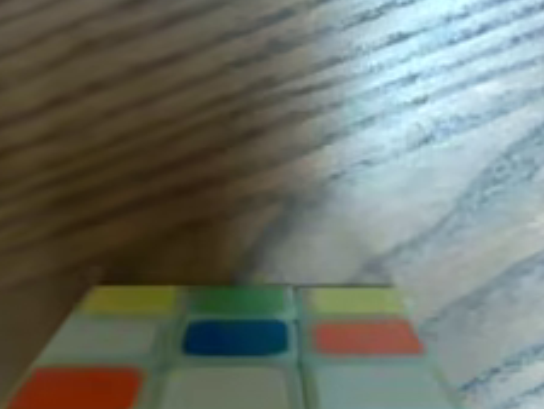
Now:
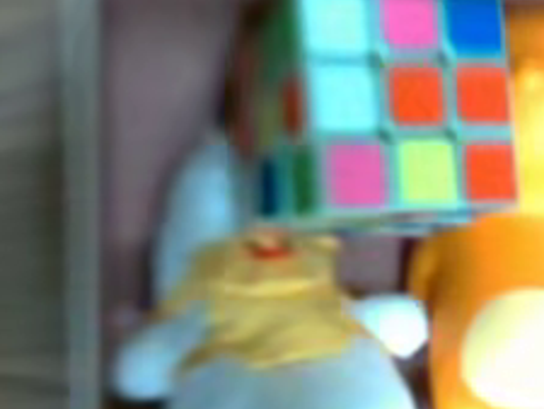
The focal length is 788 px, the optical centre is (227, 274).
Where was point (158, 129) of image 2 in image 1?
out of view
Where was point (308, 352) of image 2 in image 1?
out of view
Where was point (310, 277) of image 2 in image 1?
out of view
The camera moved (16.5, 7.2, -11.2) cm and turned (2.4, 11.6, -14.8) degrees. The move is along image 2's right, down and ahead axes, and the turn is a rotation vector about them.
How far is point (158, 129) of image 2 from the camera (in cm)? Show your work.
Same point in image 1: out of view, so can't triangulate
Estimated depth ≈ 26.9 cm
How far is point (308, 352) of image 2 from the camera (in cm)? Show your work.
Same point in image 1: out of view, so can't triangulate
Estimated depth ≈ 23.2 cm
